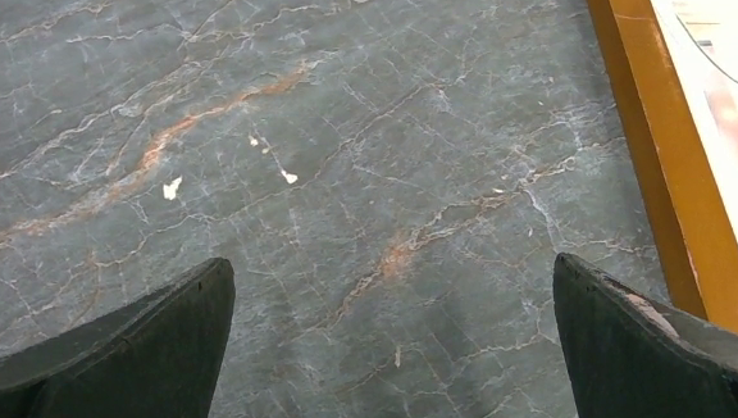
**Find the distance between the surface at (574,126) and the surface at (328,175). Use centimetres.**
About 11.0 centimetres.

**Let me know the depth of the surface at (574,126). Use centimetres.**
About 23.9 centimetres.

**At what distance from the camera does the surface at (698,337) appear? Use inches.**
About 3.4 inches.

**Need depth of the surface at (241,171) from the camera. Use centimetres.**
About 23.2 centimetres.

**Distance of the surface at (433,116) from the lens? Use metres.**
About 0.243 metres.

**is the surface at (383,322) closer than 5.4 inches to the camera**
No.

